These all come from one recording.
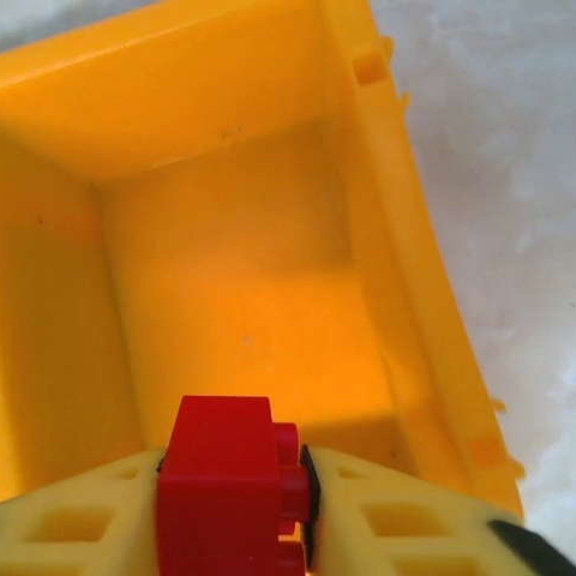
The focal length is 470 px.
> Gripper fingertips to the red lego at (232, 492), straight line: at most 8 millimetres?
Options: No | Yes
No
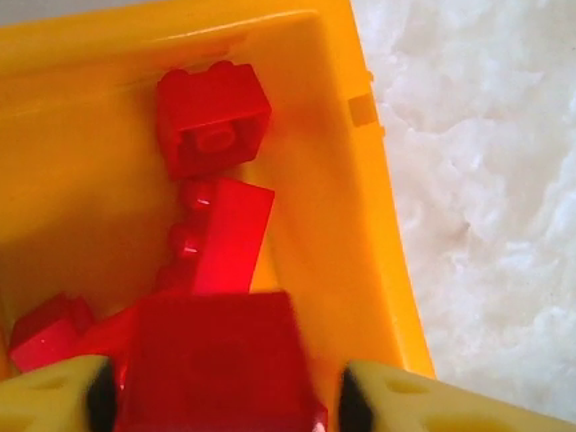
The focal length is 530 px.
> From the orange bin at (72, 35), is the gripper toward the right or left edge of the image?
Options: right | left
right
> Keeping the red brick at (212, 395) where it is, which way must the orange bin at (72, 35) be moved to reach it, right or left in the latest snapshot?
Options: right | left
right
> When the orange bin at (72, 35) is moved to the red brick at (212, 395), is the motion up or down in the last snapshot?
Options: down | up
down
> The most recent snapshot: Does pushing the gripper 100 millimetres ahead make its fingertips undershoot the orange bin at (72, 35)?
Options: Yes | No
No
